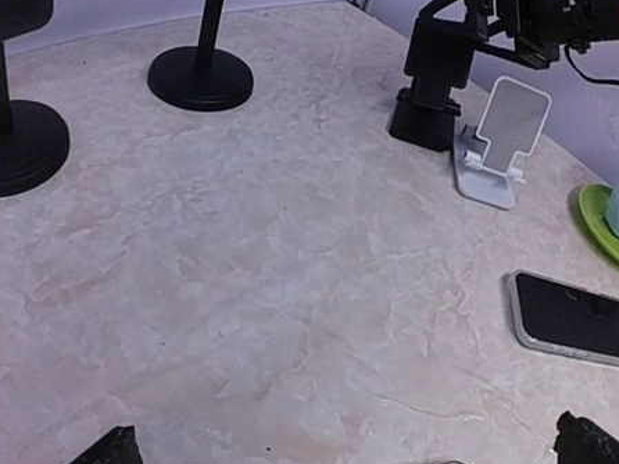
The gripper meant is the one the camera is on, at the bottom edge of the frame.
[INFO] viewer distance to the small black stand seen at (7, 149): 32 centimetres.
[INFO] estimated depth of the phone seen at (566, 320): 38 centimetres.
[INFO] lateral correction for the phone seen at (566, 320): Right.
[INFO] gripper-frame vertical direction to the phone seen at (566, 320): Down.
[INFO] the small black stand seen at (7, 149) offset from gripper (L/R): 27 centimetres left.
